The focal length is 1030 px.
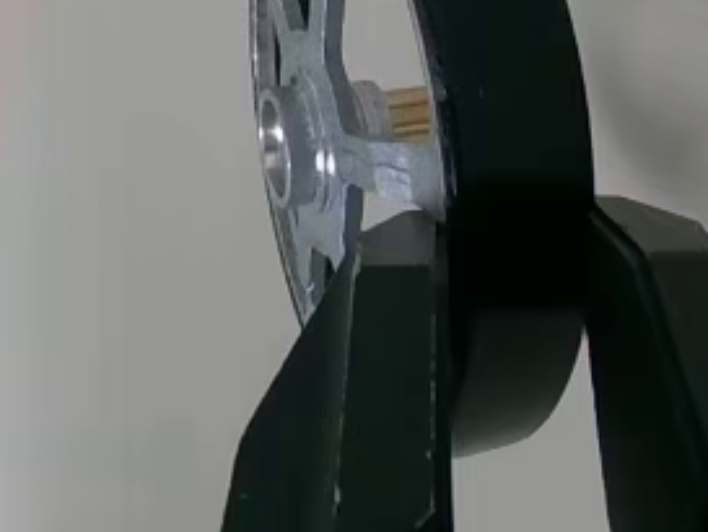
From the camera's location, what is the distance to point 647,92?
18.0 cm

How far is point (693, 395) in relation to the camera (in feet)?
0.23

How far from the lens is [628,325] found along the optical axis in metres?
0.08

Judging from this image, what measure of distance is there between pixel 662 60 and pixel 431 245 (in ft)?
0.36

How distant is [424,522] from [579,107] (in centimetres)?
4.2

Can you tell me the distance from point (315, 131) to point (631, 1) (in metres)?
0.07

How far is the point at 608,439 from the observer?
0.274 feet

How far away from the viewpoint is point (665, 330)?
7.3 cm

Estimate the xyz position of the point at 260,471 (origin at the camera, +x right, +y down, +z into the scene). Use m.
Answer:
(-0.006, 0.013, 0.067)

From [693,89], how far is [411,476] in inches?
5.01

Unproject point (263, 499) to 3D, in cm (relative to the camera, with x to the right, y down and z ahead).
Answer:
(-0.6, 1.4, 6.6)

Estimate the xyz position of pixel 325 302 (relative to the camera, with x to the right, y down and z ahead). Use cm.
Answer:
(-0.2, 0.3, 7.8)

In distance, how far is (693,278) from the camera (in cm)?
7.7

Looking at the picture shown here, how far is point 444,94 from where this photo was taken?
0.09 metres

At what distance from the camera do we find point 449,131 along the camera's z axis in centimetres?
8.6

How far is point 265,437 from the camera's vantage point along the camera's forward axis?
69mm
